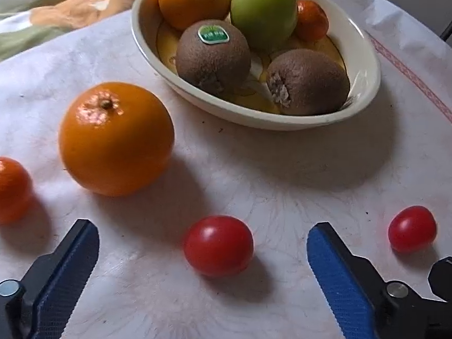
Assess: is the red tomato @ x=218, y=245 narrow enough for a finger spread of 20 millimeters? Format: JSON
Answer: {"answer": false}
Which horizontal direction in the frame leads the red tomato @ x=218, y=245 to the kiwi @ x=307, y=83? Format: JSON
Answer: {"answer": "right"}
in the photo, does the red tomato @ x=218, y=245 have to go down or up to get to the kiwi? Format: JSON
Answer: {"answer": "up"}
